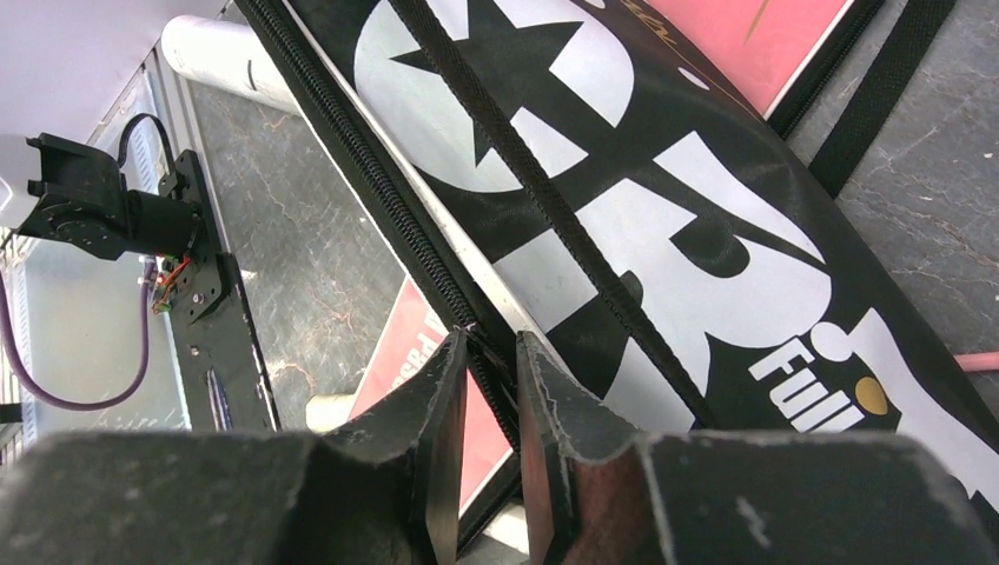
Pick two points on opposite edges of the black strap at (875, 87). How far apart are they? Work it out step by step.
Real size ≈ 1.8 cm
Edges: (863, 80), (897, 101)
Apparent size = sqrt((897 - 863)^2 + (101 - 80)^2) = 40 px
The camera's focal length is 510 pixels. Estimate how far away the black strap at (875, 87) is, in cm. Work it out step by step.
Distance = focal length * real size / apparent size = 510 * 1.8 / 40 = 22.9 cm
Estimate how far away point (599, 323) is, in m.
0.159
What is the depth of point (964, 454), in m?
0.175
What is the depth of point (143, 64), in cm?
68.6
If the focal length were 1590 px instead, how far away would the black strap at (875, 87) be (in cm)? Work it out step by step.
Distance = focal length * real size / apparent size = 1590 * 1.8 / 40 = 71.5 cm
